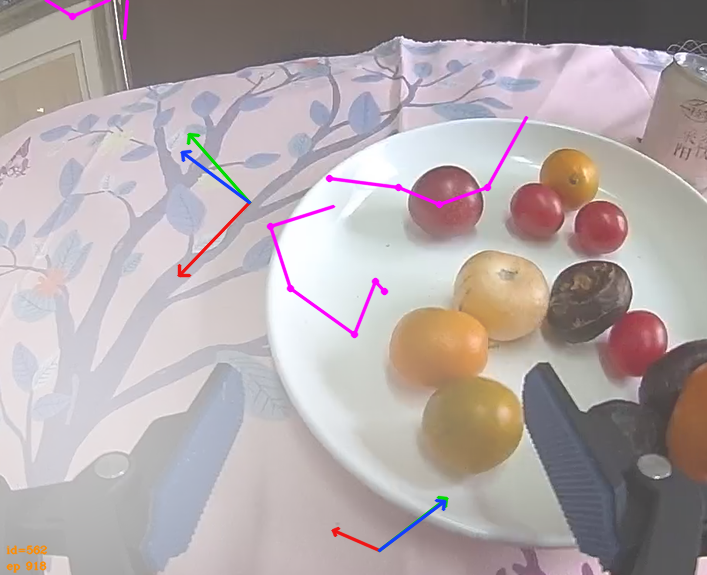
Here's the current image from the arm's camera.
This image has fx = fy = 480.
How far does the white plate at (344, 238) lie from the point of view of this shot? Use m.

I'd say 0.254 m.

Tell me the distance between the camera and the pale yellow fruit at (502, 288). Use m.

Looks like 0.194 m.

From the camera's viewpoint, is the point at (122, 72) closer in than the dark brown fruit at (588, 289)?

no

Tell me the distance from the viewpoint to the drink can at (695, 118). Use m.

0.238 m.

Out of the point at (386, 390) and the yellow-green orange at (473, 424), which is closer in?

Looks like the yellow-green orange at (473, 424).

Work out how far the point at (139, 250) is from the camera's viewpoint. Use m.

Its depth is about 0.275 m.

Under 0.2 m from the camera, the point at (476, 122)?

no

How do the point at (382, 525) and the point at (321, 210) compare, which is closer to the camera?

The point at (382, 525) is closer to the camera.

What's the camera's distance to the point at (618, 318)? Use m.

It's 0.192 m away.

